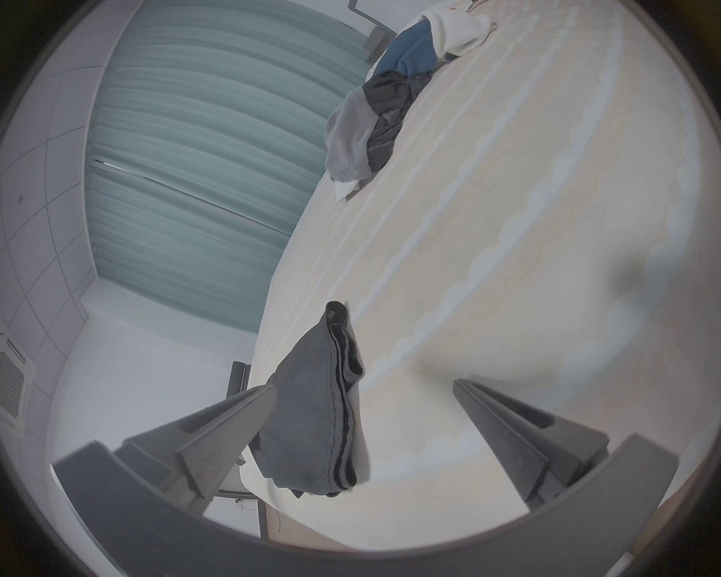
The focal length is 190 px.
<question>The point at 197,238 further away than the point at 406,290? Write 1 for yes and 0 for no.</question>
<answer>1</answer>
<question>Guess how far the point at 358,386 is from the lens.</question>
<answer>6.6in</answer>
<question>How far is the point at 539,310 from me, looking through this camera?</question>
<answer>2.8in</answer>
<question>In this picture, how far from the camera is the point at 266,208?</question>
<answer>58.1in</answer>
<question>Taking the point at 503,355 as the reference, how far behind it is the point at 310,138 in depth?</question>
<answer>43.9in</answer>
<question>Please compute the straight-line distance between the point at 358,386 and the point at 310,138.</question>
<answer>63.7in</answer>
